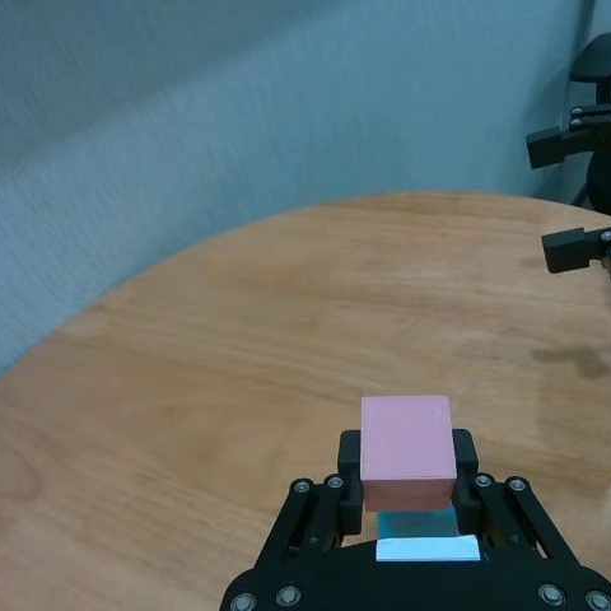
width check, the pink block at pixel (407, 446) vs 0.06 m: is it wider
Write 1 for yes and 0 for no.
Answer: 0
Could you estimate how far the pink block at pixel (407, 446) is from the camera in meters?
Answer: 0.162
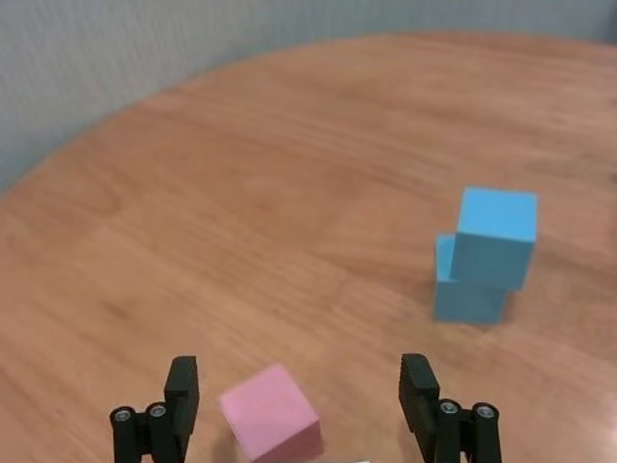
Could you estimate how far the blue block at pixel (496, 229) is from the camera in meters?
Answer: 0.208
